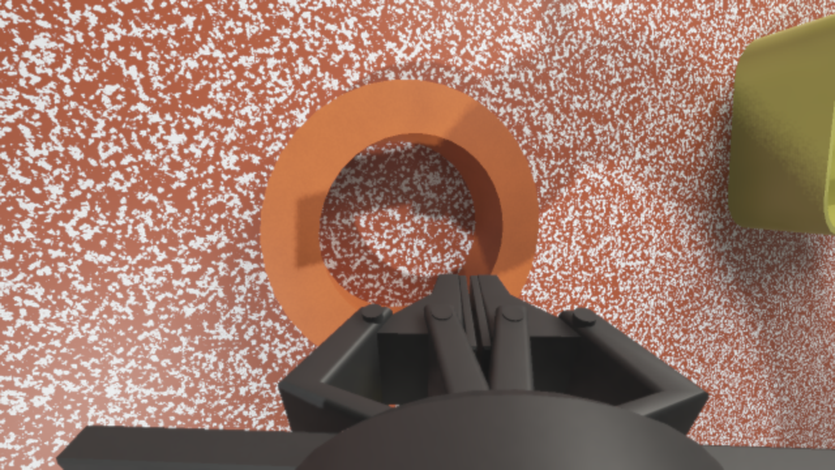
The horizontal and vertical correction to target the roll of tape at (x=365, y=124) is 3cm to the left and 4cm up.
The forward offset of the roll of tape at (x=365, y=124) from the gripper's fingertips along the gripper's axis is 5cm.
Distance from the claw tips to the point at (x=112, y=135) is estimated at 13cm.
